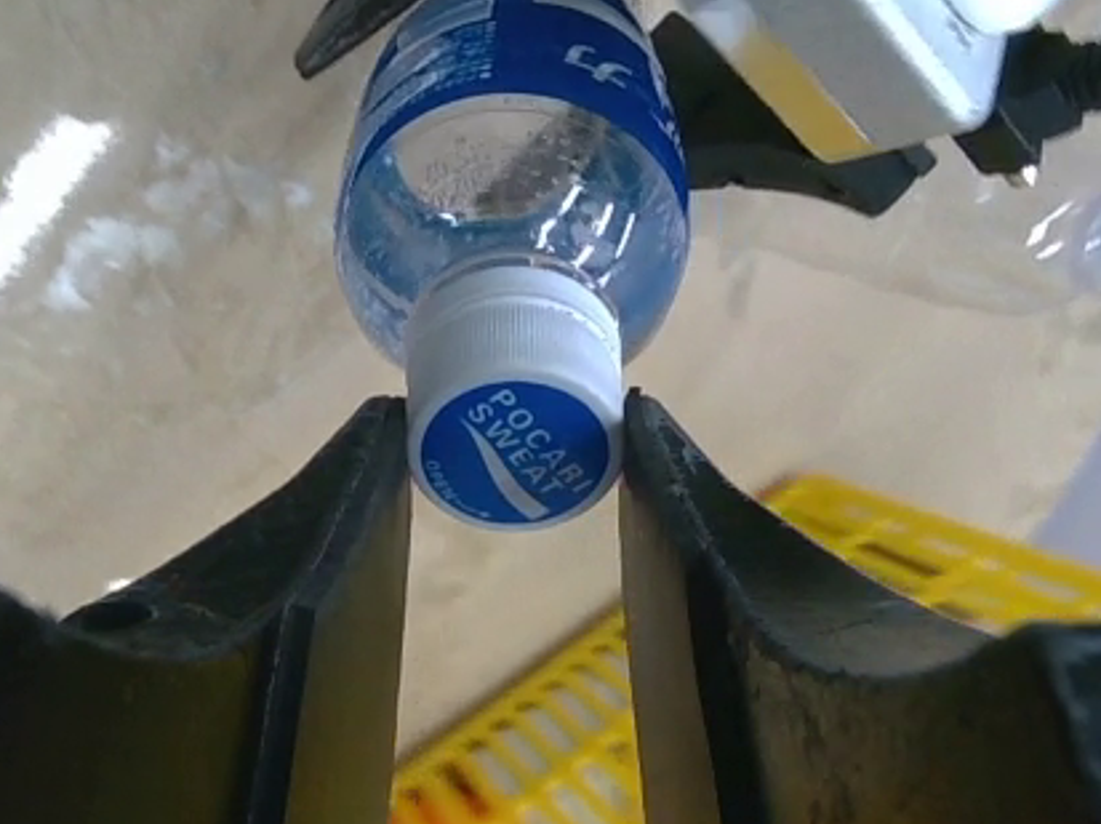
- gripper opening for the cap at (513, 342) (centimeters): 2.7
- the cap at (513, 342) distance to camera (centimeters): 13.2
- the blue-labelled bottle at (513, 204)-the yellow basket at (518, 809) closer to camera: blue-labelled bottle
